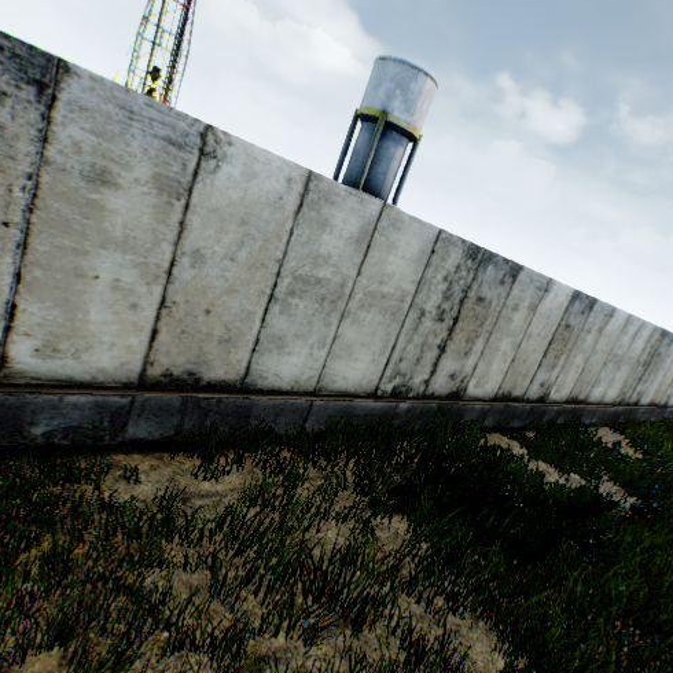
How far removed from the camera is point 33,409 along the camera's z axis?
4634mm

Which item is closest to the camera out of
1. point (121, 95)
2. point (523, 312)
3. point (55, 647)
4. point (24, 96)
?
point (55, 647)

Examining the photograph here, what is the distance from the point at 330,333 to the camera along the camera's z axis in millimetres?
6302

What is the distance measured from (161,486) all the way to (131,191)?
10.3 ft

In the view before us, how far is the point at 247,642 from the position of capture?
136 inches

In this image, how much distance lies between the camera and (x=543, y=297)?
8.99 m

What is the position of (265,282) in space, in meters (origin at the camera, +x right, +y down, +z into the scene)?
(-0.84, -0.67, 5.43)

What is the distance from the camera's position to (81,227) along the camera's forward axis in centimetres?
421

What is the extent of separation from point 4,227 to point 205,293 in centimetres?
181

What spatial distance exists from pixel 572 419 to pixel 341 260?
1020cm

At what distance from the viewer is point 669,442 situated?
42.0 feet

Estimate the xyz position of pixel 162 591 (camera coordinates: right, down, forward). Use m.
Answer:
(-1.39, 2.07, 3.72)

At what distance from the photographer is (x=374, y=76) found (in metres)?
25.8

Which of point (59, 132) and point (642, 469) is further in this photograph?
point (642, 469)

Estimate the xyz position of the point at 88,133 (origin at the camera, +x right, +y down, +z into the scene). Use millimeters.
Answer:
(-2120, -1754, 3948)

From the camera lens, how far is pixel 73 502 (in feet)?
14.5

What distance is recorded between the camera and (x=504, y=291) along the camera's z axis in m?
8.17

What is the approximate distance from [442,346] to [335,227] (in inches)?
131

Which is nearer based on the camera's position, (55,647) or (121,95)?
(55,647)

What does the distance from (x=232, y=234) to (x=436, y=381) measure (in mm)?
4811

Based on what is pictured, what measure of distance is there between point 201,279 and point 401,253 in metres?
2.89

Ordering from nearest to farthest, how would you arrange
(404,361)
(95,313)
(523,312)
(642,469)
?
(95,313)
(404,361)
(523,312)
(642,469)

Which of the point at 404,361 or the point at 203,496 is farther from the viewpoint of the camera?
the point at 404,361
